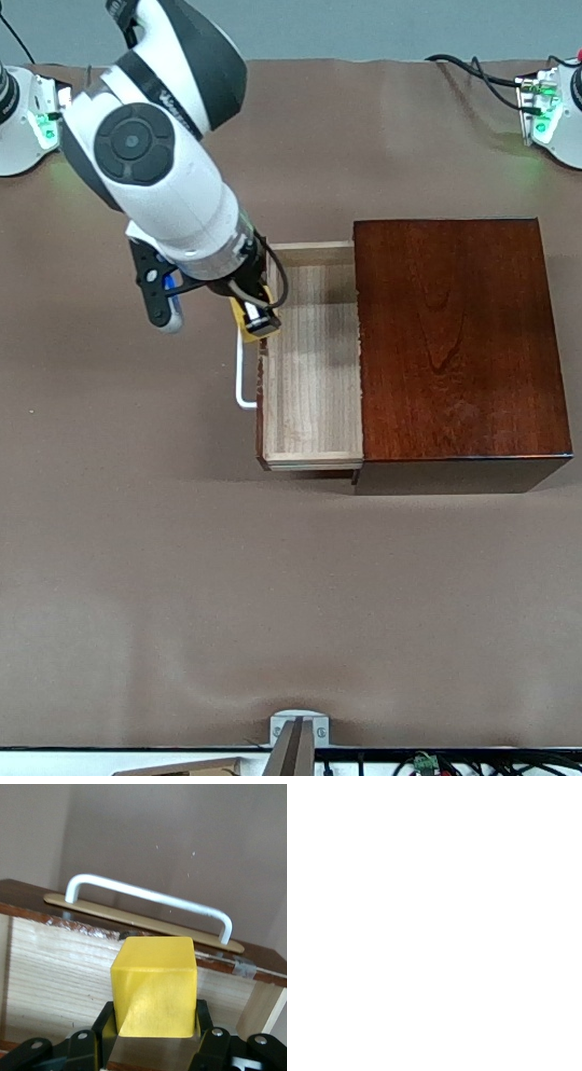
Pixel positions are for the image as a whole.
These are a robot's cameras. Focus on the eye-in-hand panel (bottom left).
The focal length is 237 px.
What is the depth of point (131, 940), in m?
0.167
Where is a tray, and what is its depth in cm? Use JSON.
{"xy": [54, 980], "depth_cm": 28.8}
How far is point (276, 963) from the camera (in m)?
0.243
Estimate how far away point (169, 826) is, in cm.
33.9
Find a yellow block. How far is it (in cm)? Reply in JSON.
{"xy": [153, 985], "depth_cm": 13.3}
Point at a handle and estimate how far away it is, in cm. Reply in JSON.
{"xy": [149, 895], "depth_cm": 22.6}
